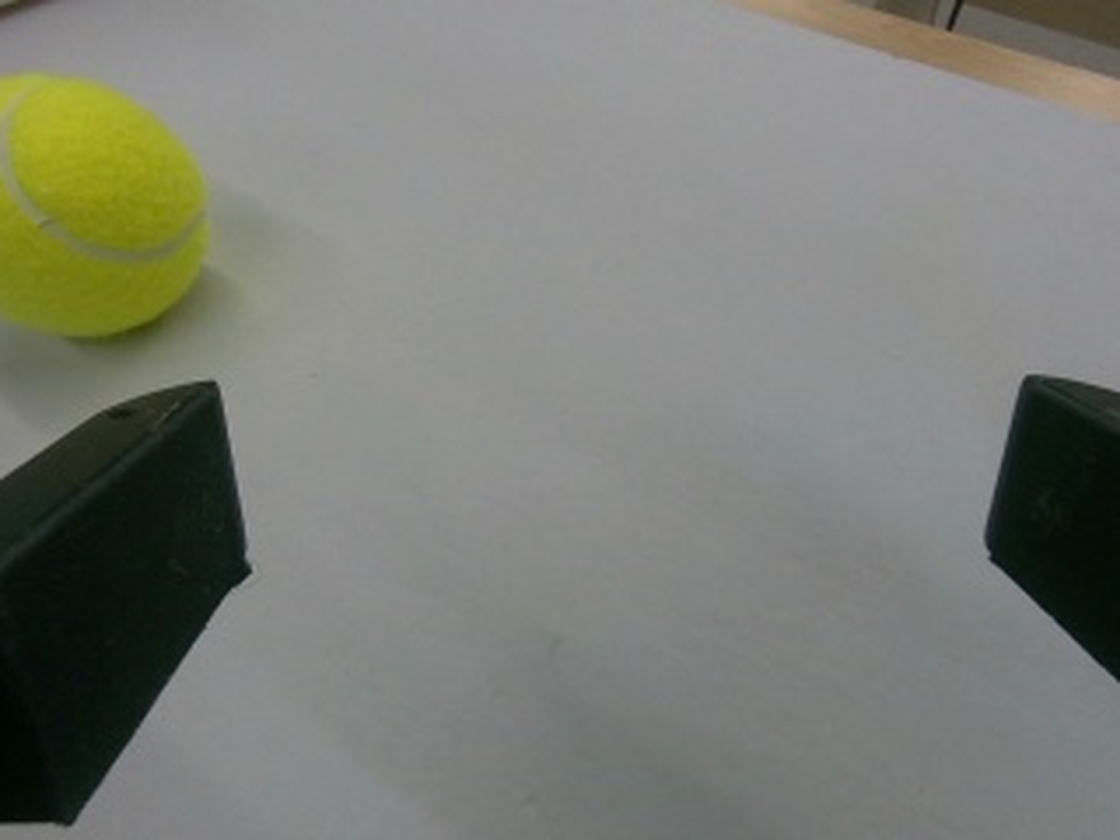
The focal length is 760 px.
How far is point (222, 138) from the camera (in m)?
0.29
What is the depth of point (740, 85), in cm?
32.9
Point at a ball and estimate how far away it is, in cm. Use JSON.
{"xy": [61, 197], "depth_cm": 17.3}
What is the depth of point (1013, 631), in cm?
17.0
